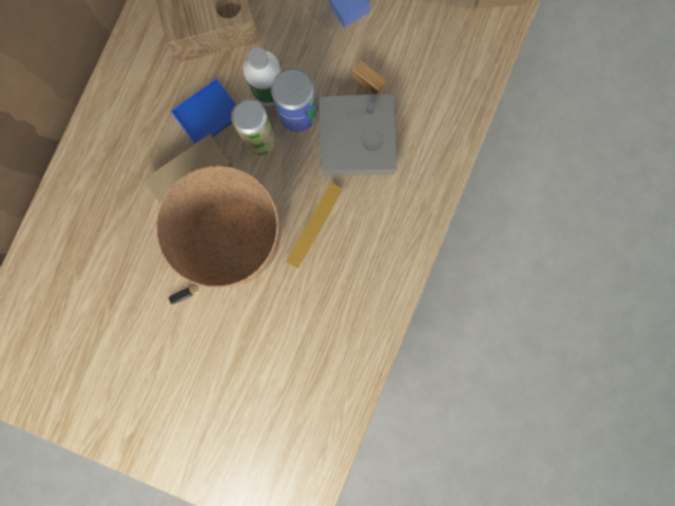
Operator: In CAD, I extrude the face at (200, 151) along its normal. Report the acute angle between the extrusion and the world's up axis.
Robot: 0 deg
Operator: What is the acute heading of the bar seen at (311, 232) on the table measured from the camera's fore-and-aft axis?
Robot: 27 deg
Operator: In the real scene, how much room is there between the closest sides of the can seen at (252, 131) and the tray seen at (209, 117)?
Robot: 29 millimetres
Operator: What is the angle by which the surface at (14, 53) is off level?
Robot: 90 deg
